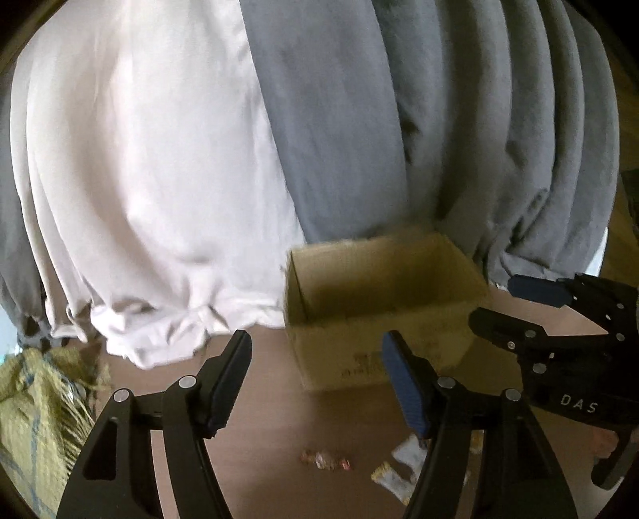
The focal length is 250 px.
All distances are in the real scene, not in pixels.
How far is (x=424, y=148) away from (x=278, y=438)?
16.17 inches

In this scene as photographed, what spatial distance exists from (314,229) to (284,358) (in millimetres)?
209

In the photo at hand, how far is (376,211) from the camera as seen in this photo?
0.319 meters

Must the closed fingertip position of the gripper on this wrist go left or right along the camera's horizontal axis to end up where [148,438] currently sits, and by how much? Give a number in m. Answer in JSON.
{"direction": "left", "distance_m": 0.056}

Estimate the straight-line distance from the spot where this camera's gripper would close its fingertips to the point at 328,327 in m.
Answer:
0.096

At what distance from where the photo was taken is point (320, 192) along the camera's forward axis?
33.4 centimetres

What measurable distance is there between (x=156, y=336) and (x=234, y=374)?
420 millimetres

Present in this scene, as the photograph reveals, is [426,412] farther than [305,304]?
No

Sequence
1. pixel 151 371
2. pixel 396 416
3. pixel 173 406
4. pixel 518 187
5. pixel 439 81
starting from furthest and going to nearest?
1. pixel 151 371
2. pixel 518 187
3. pixel 396 416
4. pixel 439 81
5. pixel 173 406

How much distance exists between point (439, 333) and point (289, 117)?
31.6 centimetres

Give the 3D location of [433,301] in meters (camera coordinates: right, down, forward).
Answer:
(0.202, 0.053, 0.390)

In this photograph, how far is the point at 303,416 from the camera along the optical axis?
0.287 metres

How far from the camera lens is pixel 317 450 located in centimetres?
24.6

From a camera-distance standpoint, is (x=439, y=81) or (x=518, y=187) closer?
(x=439, y=81)

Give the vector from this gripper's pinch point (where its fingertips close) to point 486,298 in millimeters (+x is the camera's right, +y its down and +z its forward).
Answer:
(185, -5, 90)

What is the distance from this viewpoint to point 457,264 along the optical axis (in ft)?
0.986

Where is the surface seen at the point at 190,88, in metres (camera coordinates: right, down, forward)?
(-0.126, -0.183, 0.170)

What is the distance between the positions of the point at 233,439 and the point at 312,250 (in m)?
0.289

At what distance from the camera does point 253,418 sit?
0.289 m

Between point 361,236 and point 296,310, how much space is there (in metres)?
0.146

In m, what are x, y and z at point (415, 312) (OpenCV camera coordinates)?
(0.094, 0.040, 0.222)

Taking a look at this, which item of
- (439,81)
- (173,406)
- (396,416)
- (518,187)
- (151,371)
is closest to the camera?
(173,406)

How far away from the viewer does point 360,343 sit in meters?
0.243

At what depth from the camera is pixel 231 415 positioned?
0.293 meters

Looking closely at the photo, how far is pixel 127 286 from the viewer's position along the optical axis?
0.964 ft

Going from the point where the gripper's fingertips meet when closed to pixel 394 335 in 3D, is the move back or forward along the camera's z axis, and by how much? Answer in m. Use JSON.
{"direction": "back", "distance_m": 0.027}

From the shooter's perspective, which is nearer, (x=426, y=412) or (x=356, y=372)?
(x=426, y=412)
